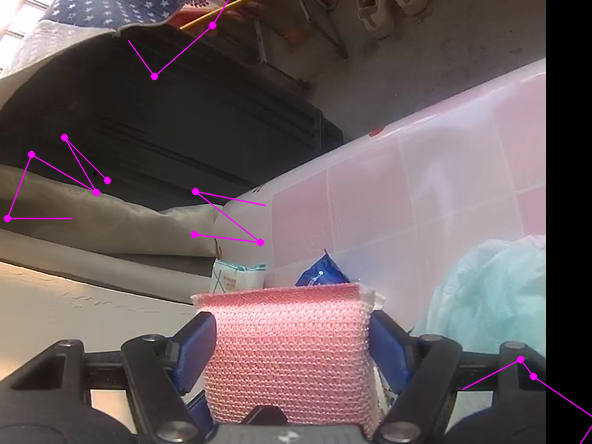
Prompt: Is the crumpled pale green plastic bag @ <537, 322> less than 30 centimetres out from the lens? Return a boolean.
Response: true

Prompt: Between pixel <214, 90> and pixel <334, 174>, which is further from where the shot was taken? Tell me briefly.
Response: My answer is pixel <214, 90>.

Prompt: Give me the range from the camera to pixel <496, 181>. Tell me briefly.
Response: I'd say 28.6 centimetres.

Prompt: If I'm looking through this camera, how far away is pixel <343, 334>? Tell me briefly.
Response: I'd estimate 11.9 centimetres.

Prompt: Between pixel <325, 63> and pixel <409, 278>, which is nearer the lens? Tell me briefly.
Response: Pretty sure it's pixel <409, 278>.

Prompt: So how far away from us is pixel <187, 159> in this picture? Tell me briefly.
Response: Somewhere near 64.3 centimetres.

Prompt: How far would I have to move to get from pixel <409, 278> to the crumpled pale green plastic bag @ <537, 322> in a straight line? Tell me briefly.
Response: Roughly 18.9 centimetres.

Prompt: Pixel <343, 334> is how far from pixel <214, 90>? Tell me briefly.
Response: The distance is about 67.2 centimetres.

